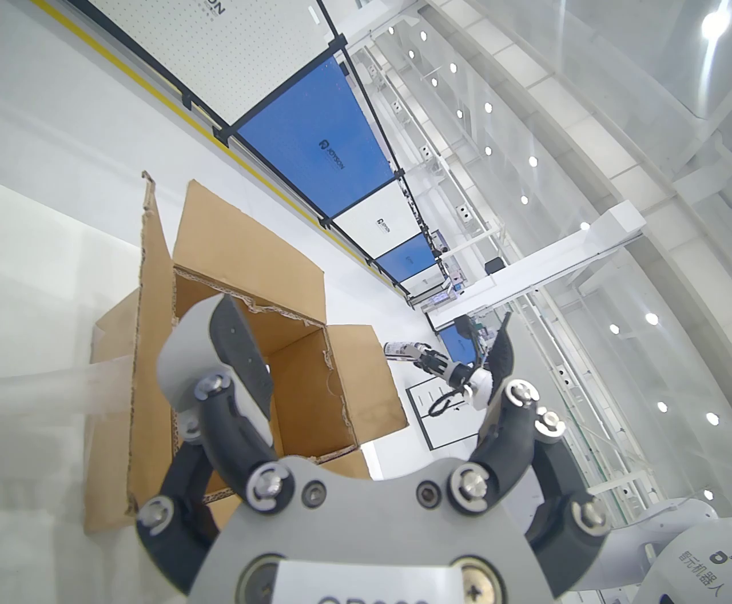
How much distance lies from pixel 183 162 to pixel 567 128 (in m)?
5.730

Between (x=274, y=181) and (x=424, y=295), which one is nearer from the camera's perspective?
(x=274, y=181)

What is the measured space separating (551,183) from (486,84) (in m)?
2.415

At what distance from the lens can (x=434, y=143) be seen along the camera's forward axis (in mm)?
6542

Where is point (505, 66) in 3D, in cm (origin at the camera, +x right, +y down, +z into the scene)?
(244.2, -430.0, 469.9)

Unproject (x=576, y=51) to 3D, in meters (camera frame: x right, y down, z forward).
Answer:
(3.244, -3.980, 3.882)

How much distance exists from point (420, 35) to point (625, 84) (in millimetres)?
4509

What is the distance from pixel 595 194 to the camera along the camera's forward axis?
4701 millimetres

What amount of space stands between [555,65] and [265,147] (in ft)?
17.564

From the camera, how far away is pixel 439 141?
654.7 cm

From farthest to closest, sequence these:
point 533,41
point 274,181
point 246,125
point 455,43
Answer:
point 455,43 > point 533,41 > point 274,181 > point 246,125

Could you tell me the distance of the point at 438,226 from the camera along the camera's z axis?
6.507 meters

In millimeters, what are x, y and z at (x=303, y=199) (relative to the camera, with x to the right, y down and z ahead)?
(-701, -1073, 2835)

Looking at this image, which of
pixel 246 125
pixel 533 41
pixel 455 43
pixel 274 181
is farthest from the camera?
pixel 455 43

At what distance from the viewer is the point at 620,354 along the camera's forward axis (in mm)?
5412

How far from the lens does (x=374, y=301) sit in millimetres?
3827

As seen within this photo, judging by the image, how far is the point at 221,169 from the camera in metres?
1.850

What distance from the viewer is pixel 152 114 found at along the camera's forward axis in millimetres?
1455

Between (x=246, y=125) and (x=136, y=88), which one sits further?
(x=246, y=125)

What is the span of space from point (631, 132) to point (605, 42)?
140.2 centimetres

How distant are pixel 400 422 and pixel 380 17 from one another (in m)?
7.155

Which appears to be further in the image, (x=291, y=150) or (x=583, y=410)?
(x=583, y=410)

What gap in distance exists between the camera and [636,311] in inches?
192.69
